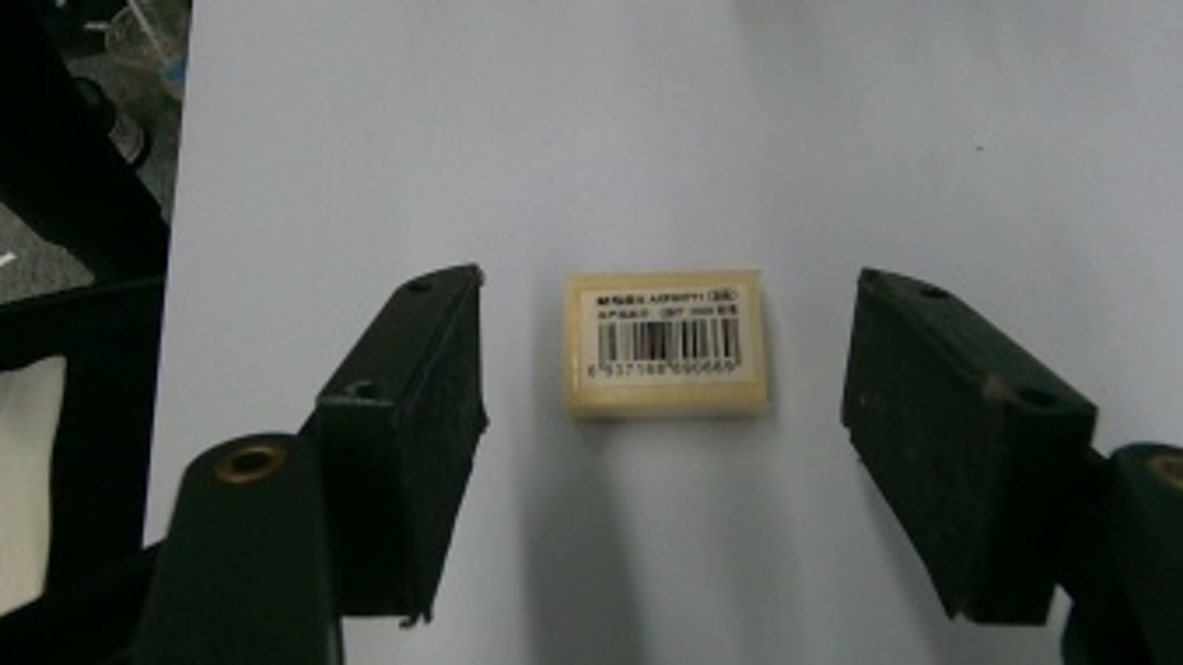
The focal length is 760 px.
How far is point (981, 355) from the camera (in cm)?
7.5
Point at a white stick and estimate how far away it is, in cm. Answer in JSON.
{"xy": [134, 5], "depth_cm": 101.2}
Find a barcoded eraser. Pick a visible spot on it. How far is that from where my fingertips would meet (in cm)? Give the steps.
Where the fingertips would meet: pixel (650, 310), depth ~ 11.2 cm
Barcoded eraser: pixel (666, 341), depth ~ 12.3 cm
Ahead = object depth - fingertip depth = 12.3 - 11.2 = 1.1 cm
Right of the fingertips ~ 0.3 cm
Down from the fingertips ~ 0.6 cm
Straight-line distance = sqrt(ahead**2 + right**2 + down**2) = sqrt(1.1**2 + 0.3**2 + 0.6**2) = 1.3 cm
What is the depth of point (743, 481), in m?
0.126
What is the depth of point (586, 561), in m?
0.123
